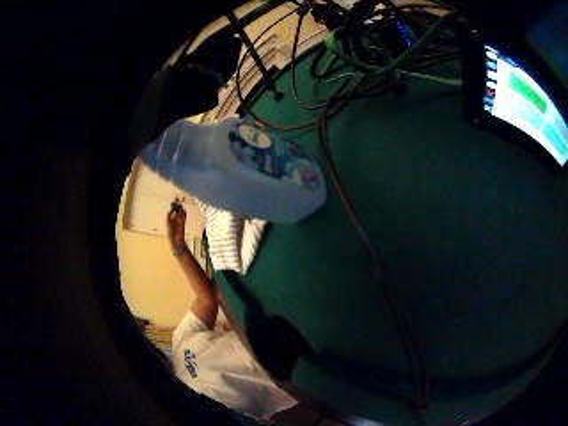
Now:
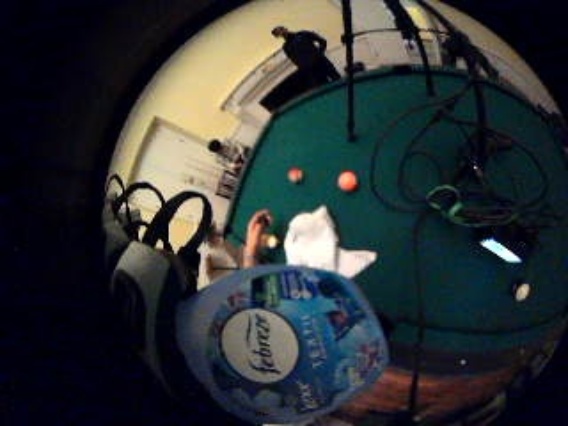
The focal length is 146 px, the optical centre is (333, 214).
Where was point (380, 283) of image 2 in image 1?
[277, 251]
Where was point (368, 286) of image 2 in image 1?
[265, 258]
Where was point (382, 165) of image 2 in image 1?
[298, 98]
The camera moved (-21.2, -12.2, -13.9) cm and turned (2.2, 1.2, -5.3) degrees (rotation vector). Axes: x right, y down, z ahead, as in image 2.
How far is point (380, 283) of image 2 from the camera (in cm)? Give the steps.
Same point in image 1: (277, 251)
Lens distortion: too large to triangulate
Estimated depth ≈ 33.3 cm
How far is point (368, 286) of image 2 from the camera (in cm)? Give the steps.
Same point in image 1: (265, 258)
Lens distortion: too large to triangulate
Estimated depth ≈ 34.7 cm
